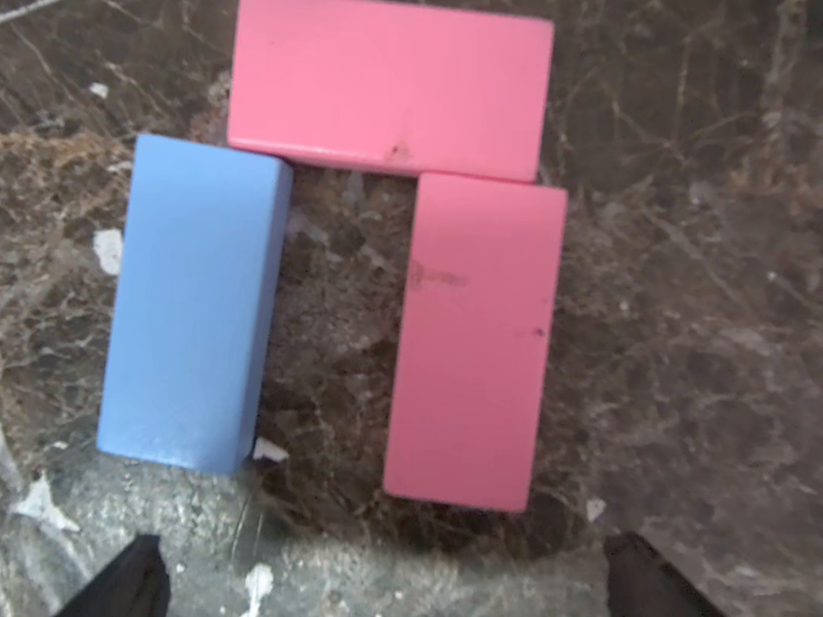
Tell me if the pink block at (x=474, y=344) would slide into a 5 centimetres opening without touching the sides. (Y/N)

Y

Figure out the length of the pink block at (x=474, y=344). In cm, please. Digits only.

6

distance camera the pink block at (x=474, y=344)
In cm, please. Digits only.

10

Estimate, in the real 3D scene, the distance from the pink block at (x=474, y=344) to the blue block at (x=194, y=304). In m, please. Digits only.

0.06

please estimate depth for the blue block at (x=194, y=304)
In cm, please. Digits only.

10

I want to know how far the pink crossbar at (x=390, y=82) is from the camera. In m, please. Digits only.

0.10

